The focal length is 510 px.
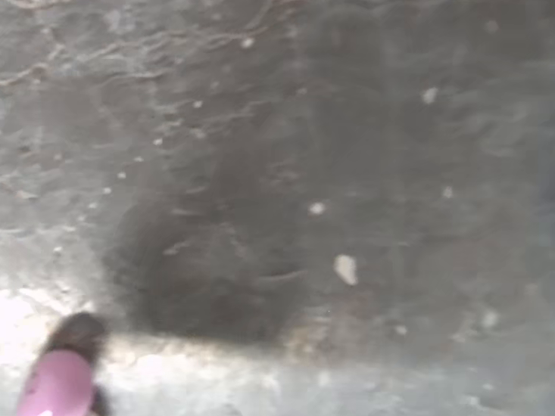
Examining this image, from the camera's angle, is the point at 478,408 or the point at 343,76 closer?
the point at 343,76

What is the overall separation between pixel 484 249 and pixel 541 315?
20 mm

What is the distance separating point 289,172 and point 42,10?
61 millimetres

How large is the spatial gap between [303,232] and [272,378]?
3.5 centimetres

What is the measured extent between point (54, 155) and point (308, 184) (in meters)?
0.056

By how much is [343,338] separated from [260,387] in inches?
0.88

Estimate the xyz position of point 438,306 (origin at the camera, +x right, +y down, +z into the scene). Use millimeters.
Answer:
(33, 20, 127)

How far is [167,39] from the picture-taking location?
3.96 inches

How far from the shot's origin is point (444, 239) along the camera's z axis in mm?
122

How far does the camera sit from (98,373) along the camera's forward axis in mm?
119

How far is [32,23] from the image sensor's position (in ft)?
0.312

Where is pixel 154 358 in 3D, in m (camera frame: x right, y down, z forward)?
(-0.030, 0.034, 0.120)

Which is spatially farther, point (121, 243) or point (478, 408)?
point (478, 408)

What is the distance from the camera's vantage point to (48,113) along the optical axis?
0.101m

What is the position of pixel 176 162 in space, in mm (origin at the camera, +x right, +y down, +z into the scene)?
(-23, -9, 108)

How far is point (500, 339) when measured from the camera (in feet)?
0.431

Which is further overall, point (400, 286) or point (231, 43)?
point (400, 286)

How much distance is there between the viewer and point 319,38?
106mm

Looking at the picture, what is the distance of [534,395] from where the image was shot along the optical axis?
0.137m

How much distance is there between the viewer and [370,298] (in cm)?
12.4

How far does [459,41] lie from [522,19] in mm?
12
